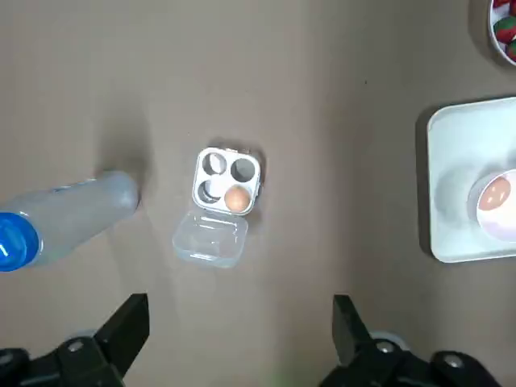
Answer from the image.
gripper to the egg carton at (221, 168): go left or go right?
left
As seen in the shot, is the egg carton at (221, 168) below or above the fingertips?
above
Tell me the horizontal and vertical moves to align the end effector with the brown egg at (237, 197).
left by 3.3 centimeters, up by 0.7 centimeters
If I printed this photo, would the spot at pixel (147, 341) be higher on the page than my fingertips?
no
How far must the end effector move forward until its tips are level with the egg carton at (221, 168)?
roughly 37.5 centimeters
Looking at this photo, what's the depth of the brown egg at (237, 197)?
roughly 50.0 centimeters
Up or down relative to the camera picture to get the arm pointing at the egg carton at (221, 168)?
up
